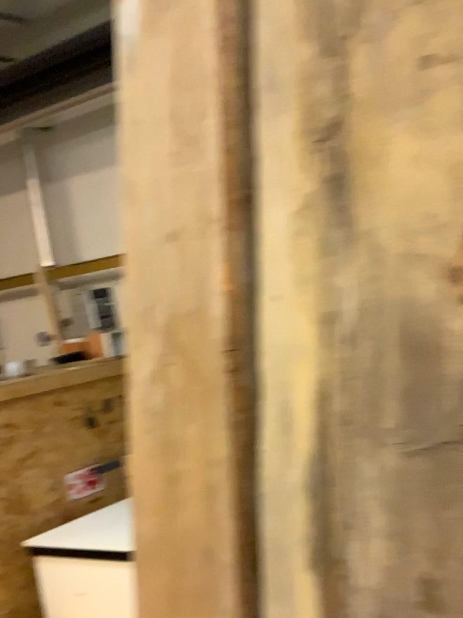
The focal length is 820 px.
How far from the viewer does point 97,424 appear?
153 inches

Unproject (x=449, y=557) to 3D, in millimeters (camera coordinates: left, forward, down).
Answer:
(-164, 597, 187)

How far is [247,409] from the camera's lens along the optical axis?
83 centimetres

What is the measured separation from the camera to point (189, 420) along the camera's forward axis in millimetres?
867

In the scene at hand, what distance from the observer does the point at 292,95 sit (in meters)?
0.73

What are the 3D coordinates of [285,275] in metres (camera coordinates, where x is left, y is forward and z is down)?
(-0.05, 0.72, -0.03)

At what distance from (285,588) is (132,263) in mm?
415

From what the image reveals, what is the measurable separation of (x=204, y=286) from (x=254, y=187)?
13 cm

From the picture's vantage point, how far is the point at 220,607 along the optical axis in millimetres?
814

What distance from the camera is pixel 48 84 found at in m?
4.14

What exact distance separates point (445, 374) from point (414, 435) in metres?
0.05

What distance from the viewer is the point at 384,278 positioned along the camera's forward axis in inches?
25.2

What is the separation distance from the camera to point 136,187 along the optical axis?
95 cm

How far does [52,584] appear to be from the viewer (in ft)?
10.2

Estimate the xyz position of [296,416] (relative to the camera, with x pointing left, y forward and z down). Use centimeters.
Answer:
(-6, 71, 9)

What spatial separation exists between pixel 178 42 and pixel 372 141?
32cm

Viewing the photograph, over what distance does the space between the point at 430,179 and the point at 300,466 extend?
0.27 metres

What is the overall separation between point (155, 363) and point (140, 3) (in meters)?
0.41
